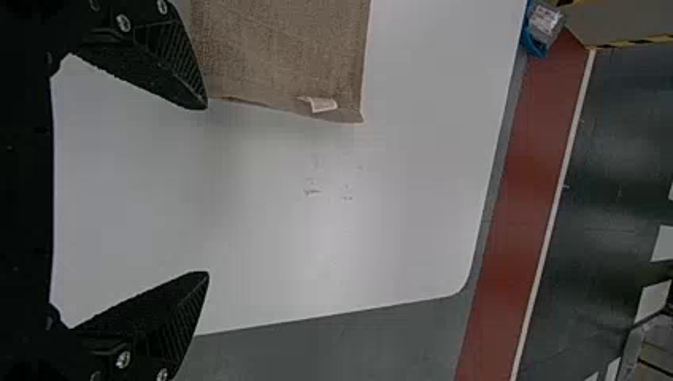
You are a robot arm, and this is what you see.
Query: What depth would a depth sensor at the camera report for the spot at pixel (510, 319)? (Unit: m) No need to be exact.
Result: 2.6 metres.
Query: What's the distance to the spot at pixel (234, 304) from the camera position? (Unit: m) No need to be exact.
Result: 0.3 metres.
Query: Can you tell how far the spot at pixel (373, 324) is from the camera? (Unit: m) No need to be exact.
Result: 1.7 metres.
Query: From where this photo was taken, how far away is the spot at pixel (627, 35)? (Unit: m) No need to be exact.
Result: 2.2 metres.
Query: need distance the spot at pixel (540, 219) to the spot at pixel (627, 35)
(Unit: m) No need to be exact.
Result: 1.3 metres.
